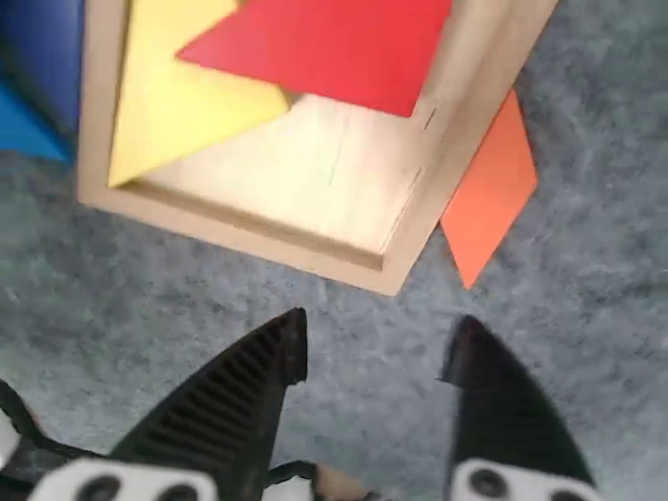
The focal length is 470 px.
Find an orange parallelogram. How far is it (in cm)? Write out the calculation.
Location: (491, 192)
Opposite edges: (464, 175), (523, 207)
Span in the image = √((523 − 464)² + (207 − 175)²) = 67 px
Actual span ≈ 2.5 cm
Distance = focal length × actual span / span in the image = 470 × 2.5 / 67 = 17.5 cm
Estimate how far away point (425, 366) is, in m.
0.226
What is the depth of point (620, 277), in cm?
19.6
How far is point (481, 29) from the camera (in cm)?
14.6
